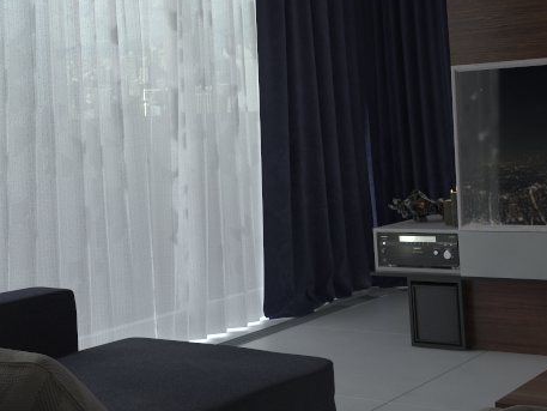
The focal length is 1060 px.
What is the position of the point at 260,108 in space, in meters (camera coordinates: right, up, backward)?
(-0.07, 0.50, -5.45)

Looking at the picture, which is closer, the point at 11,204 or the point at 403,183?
the point at 11,204

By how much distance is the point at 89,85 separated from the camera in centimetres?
442

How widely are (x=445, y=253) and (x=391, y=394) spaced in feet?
2.97

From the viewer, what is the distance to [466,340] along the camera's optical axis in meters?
4.64

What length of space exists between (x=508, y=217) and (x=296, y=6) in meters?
1.90

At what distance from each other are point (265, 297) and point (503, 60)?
6.01 feet

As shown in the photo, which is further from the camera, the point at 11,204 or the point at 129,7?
the point at 129,7

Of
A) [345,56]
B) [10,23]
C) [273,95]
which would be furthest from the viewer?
[345,56]

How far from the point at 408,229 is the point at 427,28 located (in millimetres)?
1841

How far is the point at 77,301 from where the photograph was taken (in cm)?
436

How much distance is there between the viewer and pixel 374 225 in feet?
21.2

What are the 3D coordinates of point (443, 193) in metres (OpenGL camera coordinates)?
(0.98, 0.08, -6.27)

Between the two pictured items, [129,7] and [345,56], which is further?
[345,56]

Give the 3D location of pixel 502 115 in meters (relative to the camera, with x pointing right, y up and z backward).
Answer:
(0.95, 0.38, -4.48)

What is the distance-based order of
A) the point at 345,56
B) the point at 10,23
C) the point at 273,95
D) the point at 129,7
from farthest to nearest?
the point at 345,56 > the point at 273,95 > the point at 129,7 > the point at 10,23

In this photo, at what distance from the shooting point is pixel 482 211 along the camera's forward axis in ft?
14.9

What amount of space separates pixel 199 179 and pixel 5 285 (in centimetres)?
128

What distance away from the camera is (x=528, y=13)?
439 cm

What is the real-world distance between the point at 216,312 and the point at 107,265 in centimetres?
84

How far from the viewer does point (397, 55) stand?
247 inches

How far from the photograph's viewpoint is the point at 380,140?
20.9ft

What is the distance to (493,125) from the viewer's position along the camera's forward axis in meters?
4.50
